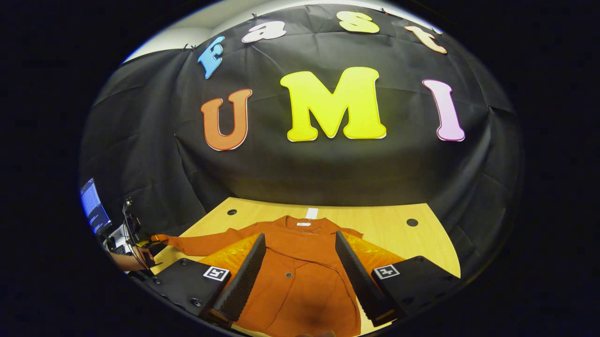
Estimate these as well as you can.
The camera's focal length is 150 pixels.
[request] what depth is point (378,96) at
Report lengths in m.
[reply] 0.416
[request] what depth is point (288,109) at
Report lengths in m.
[reply] 0.522
[request] what depth is point (317,266) at
Report lengths in m.
[reply] 0.356
[request] what depth is point (351,159) at
Report lengths in m.
[reply] 0.528
[request] what depth is point (382,113) at
Report lengths in m.
[reply] 0.435
[request] what depth is point (396,223) at
Report lengths in m.
[reply] 0.490
[request] Estimate how far from the lens point (214,183) is. Report lengths in m.
[reply] 0.783
[request] If you stretched a string from point (396,223) straight to point (317,266), how long would it be (m)?
[reply] 0.377
